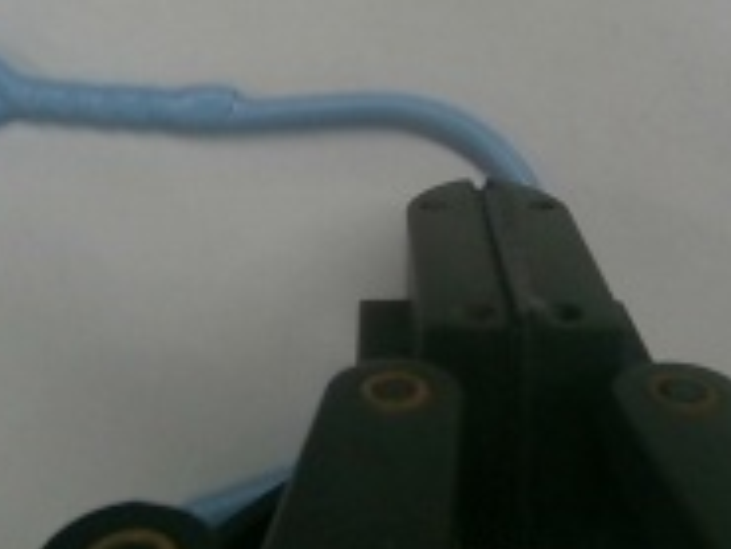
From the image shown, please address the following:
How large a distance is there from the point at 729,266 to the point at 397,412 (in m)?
0.071

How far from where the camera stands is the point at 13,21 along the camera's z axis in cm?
12.9

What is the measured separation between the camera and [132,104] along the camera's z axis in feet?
0.406

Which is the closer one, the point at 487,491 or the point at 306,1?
the point at 487,491

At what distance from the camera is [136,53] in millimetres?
127

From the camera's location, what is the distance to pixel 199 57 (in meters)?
0.126

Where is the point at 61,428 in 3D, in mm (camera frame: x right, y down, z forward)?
(-40, 20, 118)

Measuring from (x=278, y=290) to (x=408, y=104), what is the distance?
32 millimetres

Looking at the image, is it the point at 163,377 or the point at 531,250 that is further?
the point at 163,377

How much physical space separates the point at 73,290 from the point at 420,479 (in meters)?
0.078

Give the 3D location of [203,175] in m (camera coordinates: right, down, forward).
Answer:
(-0.023, -0.014, 0.123)

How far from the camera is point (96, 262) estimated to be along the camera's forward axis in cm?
12.2

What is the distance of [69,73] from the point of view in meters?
0.127

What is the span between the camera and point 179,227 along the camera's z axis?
0.400 ft

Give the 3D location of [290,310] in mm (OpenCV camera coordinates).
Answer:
(-10, 5, 119)

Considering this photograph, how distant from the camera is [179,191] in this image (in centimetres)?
12.3

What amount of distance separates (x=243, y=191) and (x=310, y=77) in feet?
0.064

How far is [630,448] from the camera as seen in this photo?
0.209ft

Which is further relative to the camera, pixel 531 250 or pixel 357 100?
pixel 357 100

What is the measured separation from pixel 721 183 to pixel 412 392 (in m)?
0.072

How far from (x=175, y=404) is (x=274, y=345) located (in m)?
0.015
